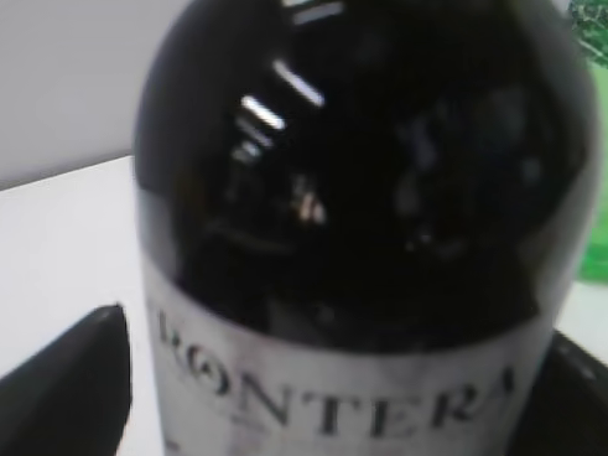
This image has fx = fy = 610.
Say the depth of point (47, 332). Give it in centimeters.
The distance from the camera to point (47, 332) is 21.9 cm.
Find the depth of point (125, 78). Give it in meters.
From the lens, point (125, 78) is about 0.312 m away.
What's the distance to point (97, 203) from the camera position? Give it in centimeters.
Point (97, 203) has a depth from the camera of 27.8 cm.
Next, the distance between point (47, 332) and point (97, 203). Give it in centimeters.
The real-world distance between point (47, 332) and point (97, 203) is approximately 7.7 cm.
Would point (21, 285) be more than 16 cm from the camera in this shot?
yep
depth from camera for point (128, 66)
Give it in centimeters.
The distance between the lens and point (128, 66) is 30.8 cm.
